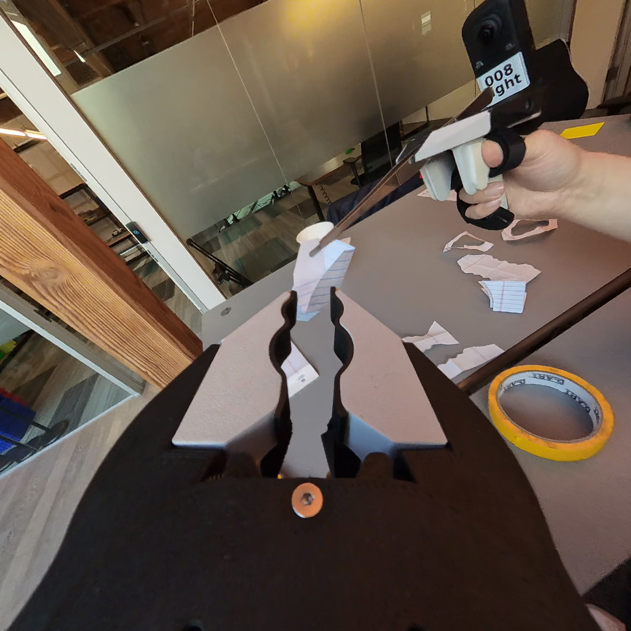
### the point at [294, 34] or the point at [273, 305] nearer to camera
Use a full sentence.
Comparing the point at [294, 34] with the point at [273, 305], the nearer to the camera is the point at [273, 305].

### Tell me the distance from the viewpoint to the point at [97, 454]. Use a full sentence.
The point at [97, 454] has a depth from the camera of 2.06m.

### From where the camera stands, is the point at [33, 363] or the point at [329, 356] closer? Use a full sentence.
Between the point at [329, 356] and the point at [33, 363], the nearer to the camera turns out to be the point at [329, 356].

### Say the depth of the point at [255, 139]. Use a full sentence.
The camera is separated from the point at [255, 139] by 1.87m.

